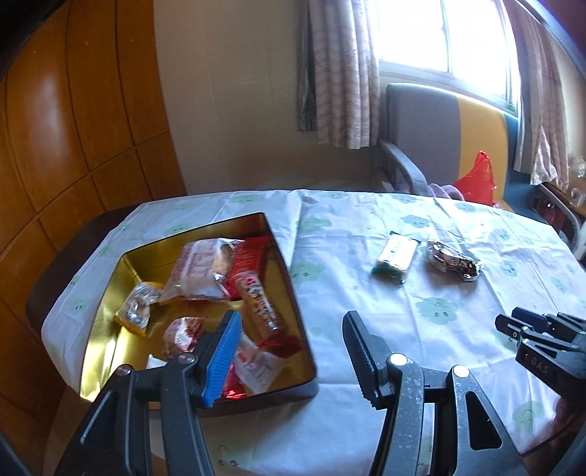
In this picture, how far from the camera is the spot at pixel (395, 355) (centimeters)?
7.3 cm.
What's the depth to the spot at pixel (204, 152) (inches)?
56.7 in.
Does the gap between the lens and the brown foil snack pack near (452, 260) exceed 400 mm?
No.
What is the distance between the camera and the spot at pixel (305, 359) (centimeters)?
21.7 cm.
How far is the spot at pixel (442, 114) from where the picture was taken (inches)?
30.6 in.
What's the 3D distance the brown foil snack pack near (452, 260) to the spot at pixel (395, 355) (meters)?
0.290 m.
